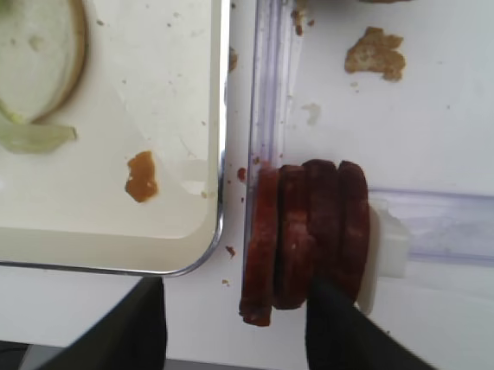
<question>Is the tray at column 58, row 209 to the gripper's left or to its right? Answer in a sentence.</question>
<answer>With respect to the fingers, the tray at column 58, row 209 is located on the left.</answer>
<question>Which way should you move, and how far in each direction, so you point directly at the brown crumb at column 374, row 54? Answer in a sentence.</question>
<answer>To point right at the brown crumb at column 374, row 54, I need to shift 6.3 centimeters to the right and 5.7 centimeters up.</answer>
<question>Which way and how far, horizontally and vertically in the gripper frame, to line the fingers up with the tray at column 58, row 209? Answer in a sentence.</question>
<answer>The in-plane displacement from the gripper axis to the tray at column 58, row 209 amounts to 9.2 centimeters to the left and 2.0 centimeters down.</answer>
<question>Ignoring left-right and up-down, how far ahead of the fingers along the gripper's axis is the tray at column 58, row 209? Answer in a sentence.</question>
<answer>Counting only the direction the gripper points, the tray at column 58, row 209 is ahead of the jaw tips by 9.8 centimeters.</answer>
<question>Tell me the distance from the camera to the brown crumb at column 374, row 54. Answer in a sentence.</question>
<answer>The brown crumb at column 374, row 54 has a depth from the camera of 19.0 centimeters.</answer>
